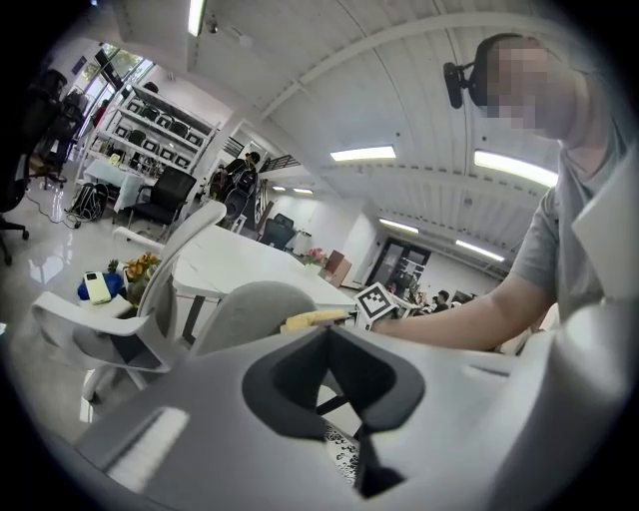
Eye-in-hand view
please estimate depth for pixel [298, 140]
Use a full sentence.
The camera's distance to pixel [298, 140] comes out to 2.99 m.
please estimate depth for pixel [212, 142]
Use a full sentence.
The camera's distance to pixel [212, 142] comes out to 2.10 m.
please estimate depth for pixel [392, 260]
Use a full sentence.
The camera's distance to pixel [392, 260] comes out to 4.88 m.
